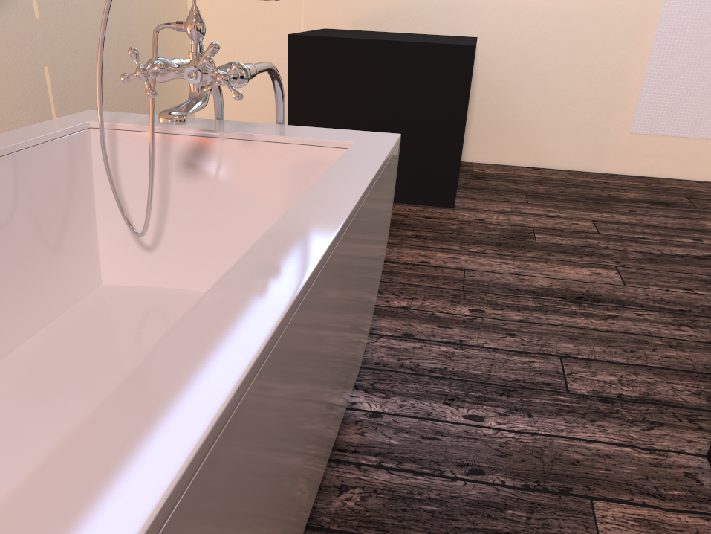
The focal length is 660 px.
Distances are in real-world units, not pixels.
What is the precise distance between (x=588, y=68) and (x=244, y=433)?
3989 millimetres

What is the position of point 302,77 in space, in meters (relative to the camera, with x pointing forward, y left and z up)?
(3.22, 0.26, 0.91)

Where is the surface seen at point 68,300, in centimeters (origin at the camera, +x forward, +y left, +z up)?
(146, 64, -8)

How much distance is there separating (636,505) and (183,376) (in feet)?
3.93

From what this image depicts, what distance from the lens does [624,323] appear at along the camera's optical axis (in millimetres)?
2190

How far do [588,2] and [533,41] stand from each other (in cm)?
36

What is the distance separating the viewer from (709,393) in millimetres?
1804

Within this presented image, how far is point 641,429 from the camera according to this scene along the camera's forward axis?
5.36 feet

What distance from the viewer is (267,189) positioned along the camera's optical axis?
5.00 ft

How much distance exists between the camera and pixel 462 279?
248cm

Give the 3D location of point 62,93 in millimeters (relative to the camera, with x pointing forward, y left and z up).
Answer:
(3072, 1345, 796)

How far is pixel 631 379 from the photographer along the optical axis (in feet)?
6.08

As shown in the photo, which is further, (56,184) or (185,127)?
(185,127)

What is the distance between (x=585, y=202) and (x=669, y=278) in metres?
1.05

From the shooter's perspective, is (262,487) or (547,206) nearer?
(262,487)

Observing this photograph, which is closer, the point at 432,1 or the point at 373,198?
the point at 373,198

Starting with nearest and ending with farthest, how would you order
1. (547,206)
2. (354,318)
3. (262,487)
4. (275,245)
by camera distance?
1. (262,487)
2. (275,245)
3. (354,318)
4. (547,206)

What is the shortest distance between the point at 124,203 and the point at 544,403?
3.87 feet

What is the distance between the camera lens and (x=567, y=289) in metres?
2.43

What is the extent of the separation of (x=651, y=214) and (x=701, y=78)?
111cm

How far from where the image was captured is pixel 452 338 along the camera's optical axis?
80.1 inches

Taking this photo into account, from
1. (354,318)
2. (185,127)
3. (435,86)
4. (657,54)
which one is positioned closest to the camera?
(354,318)

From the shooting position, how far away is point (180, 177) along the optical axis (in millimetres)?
1551
